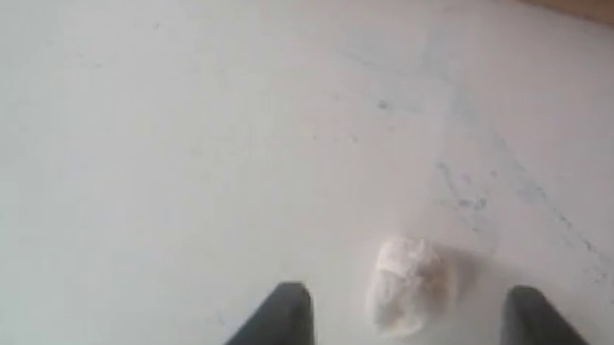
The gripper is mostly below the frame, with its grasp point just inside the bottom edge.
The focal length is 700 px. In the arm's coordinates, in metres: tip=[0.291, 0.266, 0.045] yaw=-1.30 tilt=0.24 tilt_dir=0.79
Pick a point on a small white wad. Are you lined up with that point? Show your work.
Small white wad: pixel (408, 284)
Going straight down, the gripper lands at: (420, 276)
Error right in the picture ≈ -0.002 m
Error up in the picture ≈ -0.001 m
Picture right, in the arm's axes = (cos(yaw), sin(yaw)) = (cos(-1.30), sin(-1.30)) = (0.267, -0.964)
Picture up, in the arm's axes = (-sin(yaw), cos(yaw)) = (0.964, 0.267)
Move = error right × picture right + error up × picture up = -0.002 × (0.267, -0.964) + (-0.001) × (0.964, 0.267) = (-0.001, 0.002) m
Target = tip + move = (0.291, 0.266) + (-0.001, 0.002) = (0.290, 0.268) m
Distance to move = √((-0.001)² + 0.002²) = 0.002 m
Lined up (within 0.02 m)? 0.002 < 0.02, so yes
